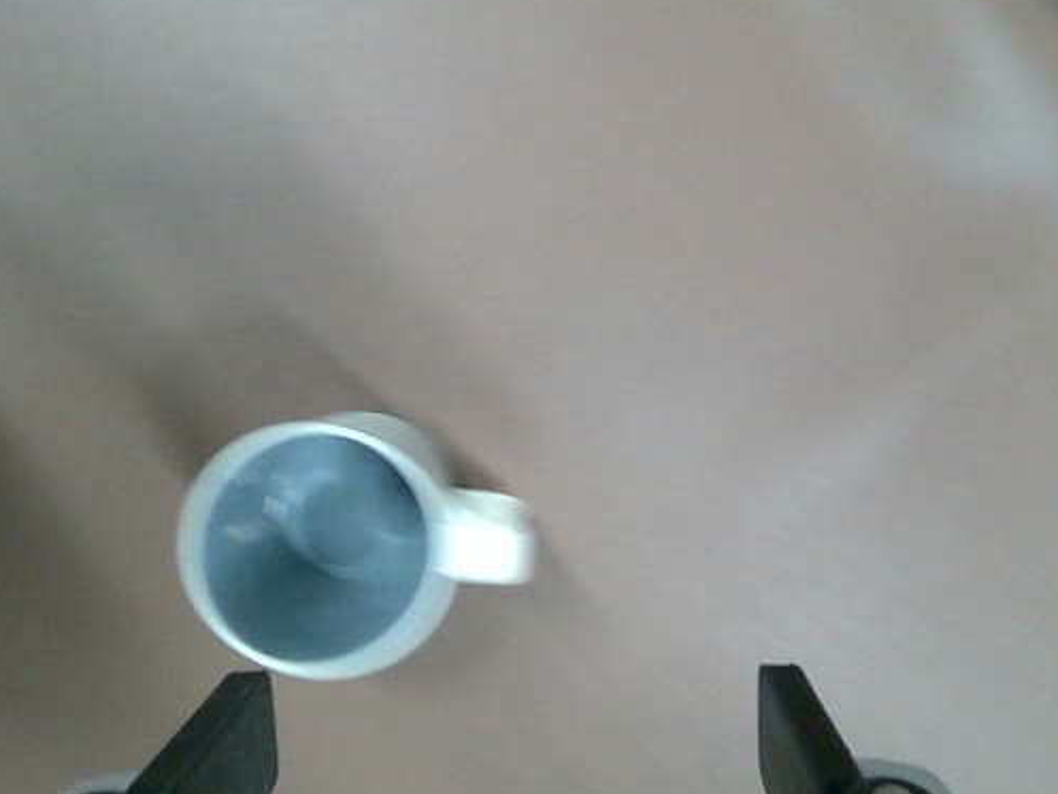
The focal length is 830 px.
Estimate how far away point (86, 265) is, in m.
0.345
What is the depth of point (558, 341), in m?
0.362
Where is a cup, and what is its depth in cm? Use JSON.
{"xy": [328, 537], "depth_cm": 33.9}
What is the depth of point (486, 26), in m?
0.354
